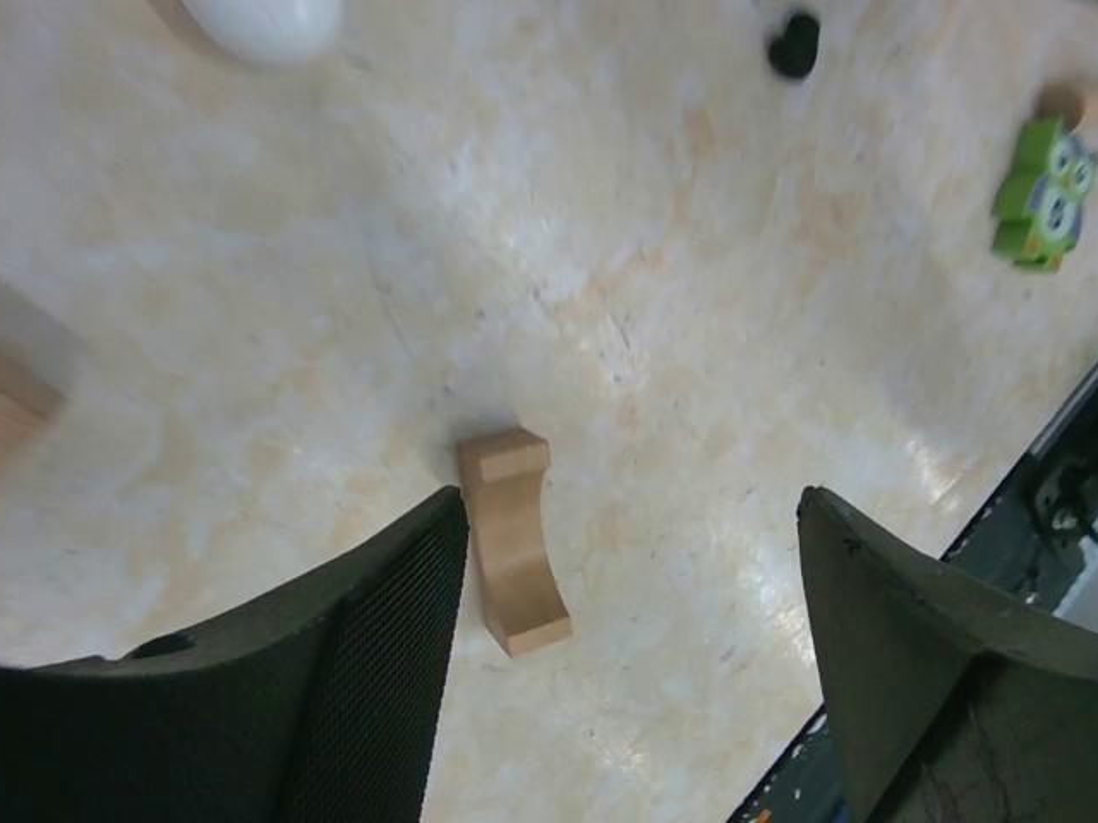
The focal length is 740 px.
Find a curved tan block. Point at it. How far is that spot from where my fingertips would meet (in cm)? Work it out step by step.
Where the fingertips would meet: pixel (634, 508), depth ~ 14.9 cm
Curved tan block: pixel (503, 458), depth ~ 24.4 cm
Forward = object depth - fingertip depth = 24.4 - 14.9 = 9.5 cm
Right of the fingertips ~ -4.3 cm
Down from the fingertips ~ -0.4 cm
Straight-line distance = sqrt(forward**2 + right**2 + down**2) = sqrt(9.5**2 + (-4.3)**2 + (-0.4)**2) = 10.4 cm
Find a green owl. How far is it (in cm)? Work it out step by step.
Position in the image: (1054, 163)
Edge pixels: (1024, 266), (1062, 123)
Size in pixels = sqrt((1062 - 1024)**2 + (266 - 123)**2) = 148 px
Physical size ~ 7.3 cm
Distance = focal length * physical size / size in pixels = 740 * 7.3 / 148 = 36.5 cm
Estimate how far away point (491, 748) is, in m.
0.29
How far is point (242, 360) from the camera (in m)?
0.22
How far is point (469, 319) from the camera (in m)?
0.25
